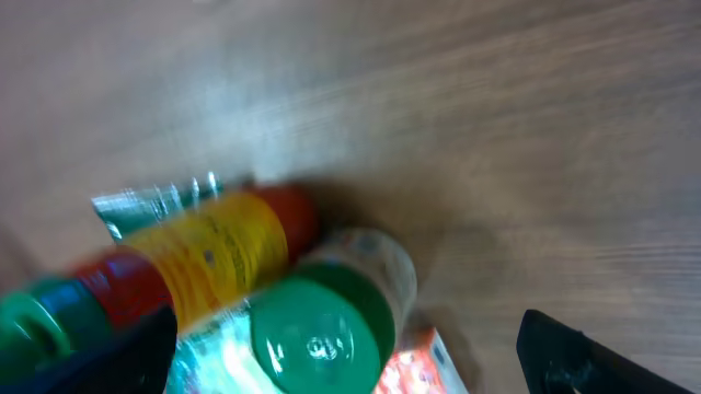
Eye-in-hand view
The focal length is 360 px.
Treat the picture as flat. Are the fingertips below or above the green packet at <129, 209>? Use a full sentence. In the picture, the fingertips are below the green packet at <129, 209>.
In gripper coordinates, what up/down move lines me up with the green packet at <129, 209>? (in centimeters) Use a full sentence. The up/down move of the end effector in its own frame that lines it up with the green packet at <129, 209> is 5.4 centimeters down.
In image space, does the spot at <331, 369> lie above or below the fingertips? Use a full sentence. The spot at <331, 369> appears below the fingertips in the photo.
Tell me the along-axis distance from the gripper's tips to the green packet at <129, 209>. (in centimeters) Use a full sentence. In the gripper's forward direction, the gap from the tips to the green packet at <129, 209> measures 17.5 centimeters.
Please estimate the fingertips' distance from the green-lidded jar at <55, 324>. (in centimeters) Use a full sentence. The green-lidded jar at <55, 324> lies roughly 8.6 centimeters from the fingertips.
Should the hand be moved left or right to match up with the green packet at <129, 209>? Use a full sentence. Aligning the TCP with the green packet at <129, 209> requires a shift to the left.
